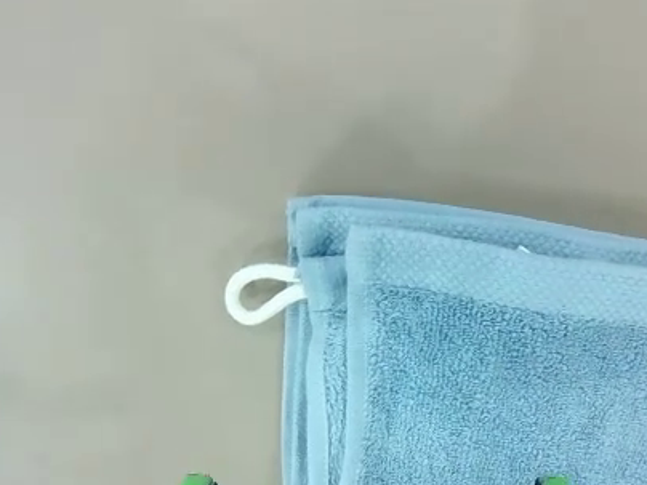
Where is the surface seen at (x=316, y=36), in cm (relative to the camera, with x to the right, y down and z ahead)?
(-0.3, -6.8, 18.2)

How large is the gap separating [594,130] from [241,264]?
0.425 ft

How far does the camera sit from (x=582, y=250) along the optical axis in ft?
0.548

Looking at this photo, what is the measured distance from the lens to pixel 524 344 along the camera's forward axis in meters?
0.172

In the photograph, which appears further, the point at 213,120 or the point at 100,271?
the point at 100,271

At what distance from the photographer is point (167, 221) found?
0.212 meters

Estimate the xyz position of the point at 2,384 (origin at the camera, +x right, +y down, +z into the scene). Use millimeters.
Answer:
(-167, 68, 261)

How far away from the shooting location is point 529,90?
0.169 metres

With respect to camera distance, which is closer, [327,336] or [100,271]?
[327,336]

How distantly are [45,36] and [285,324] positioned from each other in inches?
5.94

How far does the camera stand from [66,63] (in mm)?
207

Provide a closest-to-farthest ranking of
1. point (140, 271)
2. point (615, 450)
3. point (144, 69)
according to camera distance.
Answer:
1. point (615, 450)
2. point (144, 69)
3. point (140, 271)

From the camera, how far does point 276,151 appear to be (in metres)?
0.195

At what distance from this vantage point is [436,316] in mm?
175

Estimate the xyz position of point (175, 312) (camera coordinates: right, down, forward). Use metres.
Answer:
(-0.058, 0.026, 0.221)

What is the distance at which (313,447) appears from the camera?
20.5cm

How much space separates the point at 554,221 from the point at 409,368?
0.068 m

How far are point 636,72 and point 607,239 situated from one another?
0.055m

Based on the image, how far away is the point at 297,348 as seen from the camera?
0.205m

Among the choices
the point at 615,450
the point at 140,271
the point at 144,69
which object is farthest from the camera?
the point at 140,271

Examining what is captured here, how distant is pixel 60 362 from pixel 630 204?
9.53 inches

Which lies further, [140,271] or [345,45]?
[140,271]
